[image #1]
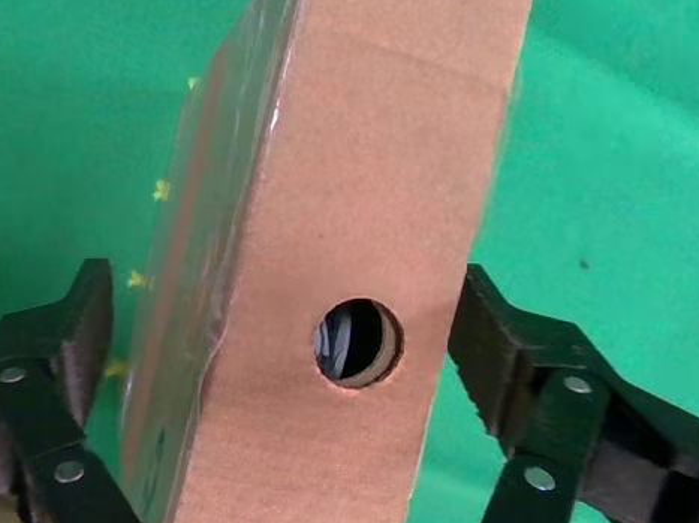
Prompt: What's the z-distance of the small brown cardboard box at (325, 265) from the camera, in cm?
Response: 13.0 cm

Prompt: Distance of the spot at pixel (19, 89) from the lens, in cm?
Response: 33.6 cm

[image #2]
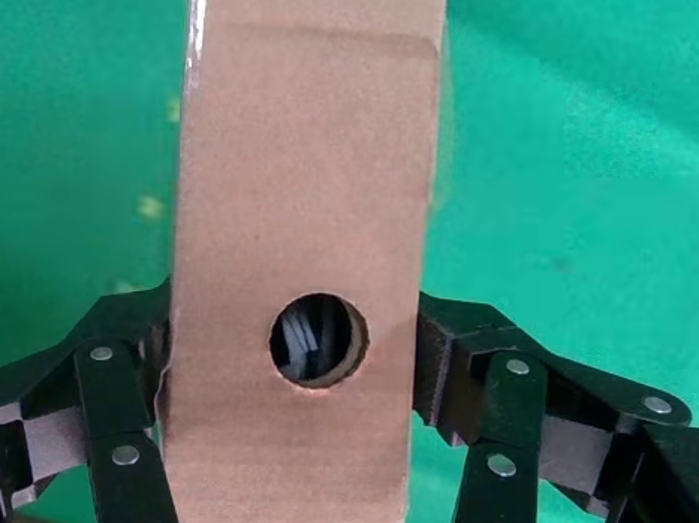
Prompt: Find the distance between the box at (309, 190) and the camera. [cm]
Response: 12.8 cm

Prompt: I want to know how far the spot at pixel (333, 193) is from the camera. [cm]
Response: 12.9 cm

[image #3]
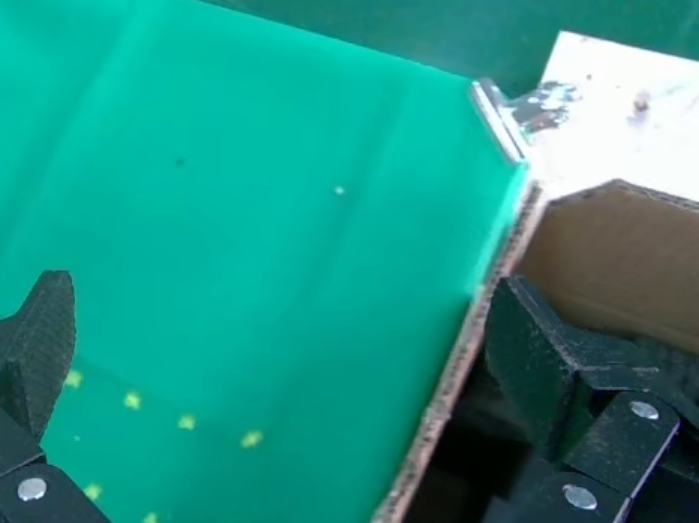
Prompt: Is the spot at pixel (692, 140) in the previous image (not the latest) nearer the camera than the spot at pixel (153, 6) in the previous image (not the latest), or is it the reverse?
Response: the spot at pixel (153, 6) in the previous image (not the latest)

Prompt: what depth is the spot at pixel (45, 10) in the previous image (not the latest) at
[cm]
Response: 36.2 cm

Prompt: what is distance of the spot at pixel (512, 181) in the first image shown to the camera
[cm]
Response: 42.1 cm

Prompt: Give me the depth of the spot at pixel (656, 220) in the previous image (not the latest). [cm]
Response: 48.0 cm

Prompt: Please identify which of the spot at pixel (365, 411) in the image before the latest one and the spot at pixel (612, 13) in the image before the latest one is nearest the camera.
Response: the spot at pixel (365, 411) in the image before the latest one

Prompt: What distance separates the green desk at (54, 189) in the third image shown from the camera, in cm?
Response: 54.2 cm

